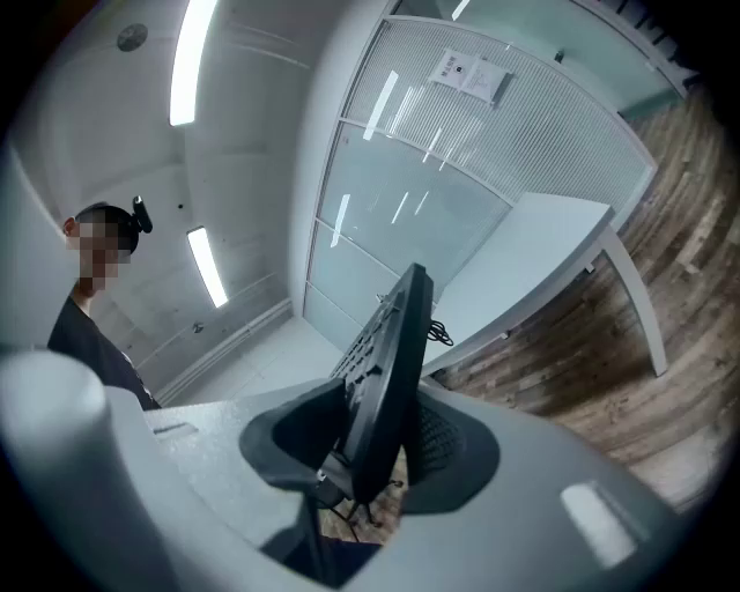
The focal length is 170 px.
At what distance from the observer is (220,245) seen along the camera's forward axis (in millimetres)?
2116

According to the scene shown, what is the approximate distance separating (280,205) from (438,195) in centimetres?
207.3

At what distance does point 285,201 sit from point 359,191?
3.979 ft

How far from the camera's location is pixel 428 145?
102.3 centimetres

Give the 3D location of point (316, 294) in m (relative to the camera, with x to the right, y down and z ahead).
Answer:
(-0.890, 0.009, 2.725)

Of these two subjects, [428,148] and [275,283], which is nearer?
[428,148]

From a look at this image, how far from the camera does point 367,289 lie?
208.5 cm

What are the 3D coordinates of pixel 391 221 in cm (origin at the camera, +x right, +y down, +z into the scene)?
(17.6, -65.2, 150.4)

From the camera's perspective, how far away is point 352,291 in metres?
2.25

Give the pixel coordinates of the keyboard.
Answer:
(387, 371)

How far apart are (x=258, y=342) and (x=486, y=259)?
3660 mm

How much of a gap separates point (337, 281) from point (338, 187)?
1.16 meters

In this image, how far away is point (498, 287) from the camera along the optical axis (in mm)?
535

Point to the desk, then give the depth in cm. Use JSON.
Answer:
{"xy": [520, 260], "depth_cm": 48.0}

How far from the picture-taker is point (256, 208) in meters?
2.29

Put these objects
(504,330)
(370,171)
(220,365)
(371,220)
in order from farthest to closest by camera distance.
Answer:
1. (220,365)
2. (371,220)
3. (370,171)
4. (504,330)

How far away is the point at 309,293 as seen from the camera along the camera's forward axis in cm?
282.8

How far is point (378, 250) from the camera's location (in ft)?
5.67

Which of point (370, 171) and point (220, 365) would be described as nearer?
point (370, 171)
